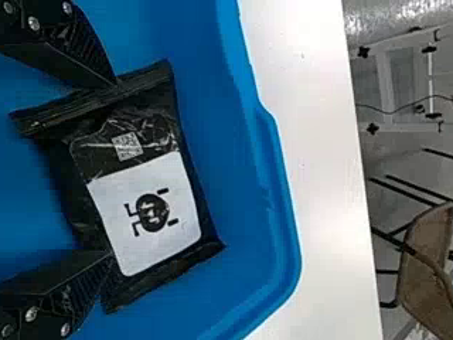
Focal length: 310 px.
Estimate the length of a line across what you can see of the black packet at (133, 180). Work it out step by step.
Real span ≈ 13.3 cm
Endpoints: (90, 91), (180, 275)
Span in pixels = √((180 - 90)² + (275 - 91)²) = 205 px
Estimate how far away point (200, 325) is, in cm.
18.1
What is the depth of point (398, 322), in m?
2.177
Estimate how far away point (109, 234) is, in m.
0.180
